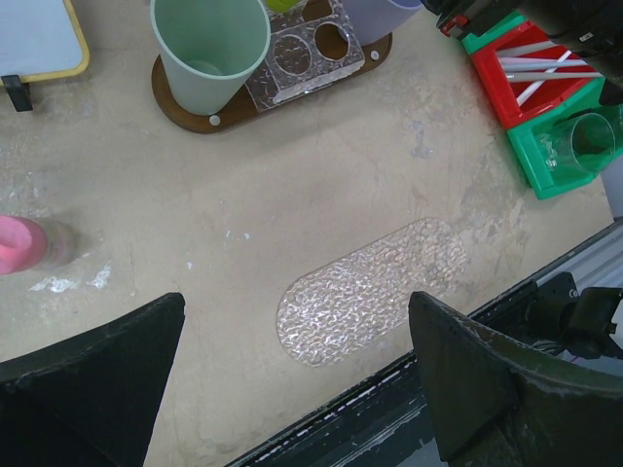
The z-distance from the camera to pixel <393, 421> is 0.499m.
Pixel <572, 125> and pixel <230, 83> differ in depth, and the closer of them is pixel <230, 83>.
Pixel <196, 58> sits 0.393m from the camera.
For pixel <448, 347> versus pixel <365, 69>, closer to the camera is pixel <448, 347>.
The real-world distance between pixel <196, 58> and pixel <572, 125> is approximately 0.489m.
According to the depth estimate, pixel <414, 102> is 0.528m from the camera.
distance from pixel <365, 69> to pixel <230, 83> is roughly 0.240m
